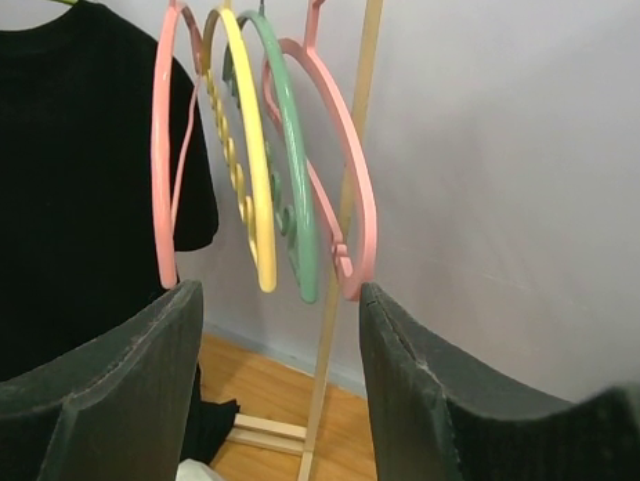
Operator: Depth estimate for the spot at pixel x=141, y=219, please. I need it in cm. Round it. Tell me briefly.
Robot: The range from the camera to the spot at pixel x=141, y=219 is 60 cm.
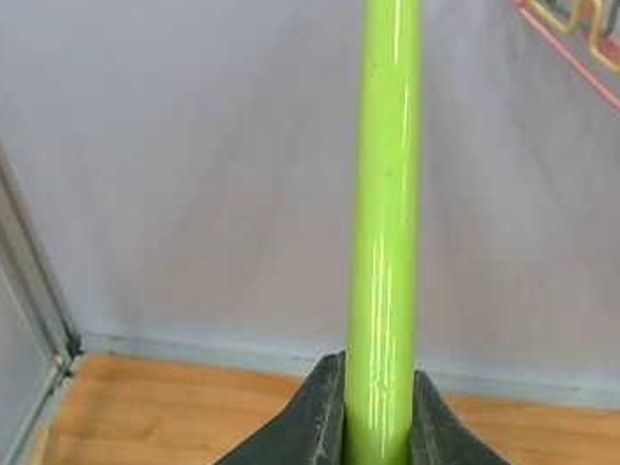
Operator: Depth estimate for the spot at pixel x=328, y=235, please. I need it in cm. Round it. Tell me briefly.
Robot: The range from the camera to the spot at pixel x=328, y=235 is 63 cm.
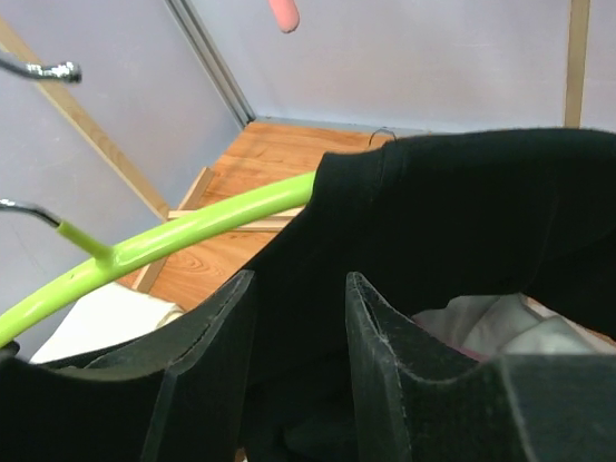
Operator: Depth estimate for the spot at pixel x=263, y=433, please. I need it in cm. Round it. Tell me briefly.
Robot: The range from the camera to the spot at pixel x=263, y=433 is 28 cm.
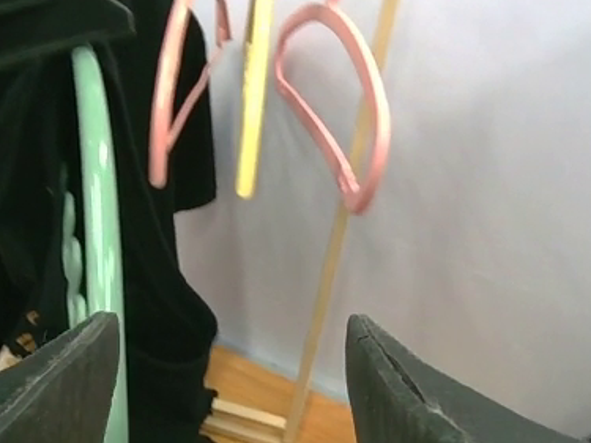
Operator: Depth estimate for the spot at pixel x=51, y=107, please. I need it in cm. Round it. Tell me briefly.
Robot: The range from the camera to the spot at pixel x=51, y=107 is 31 cm.
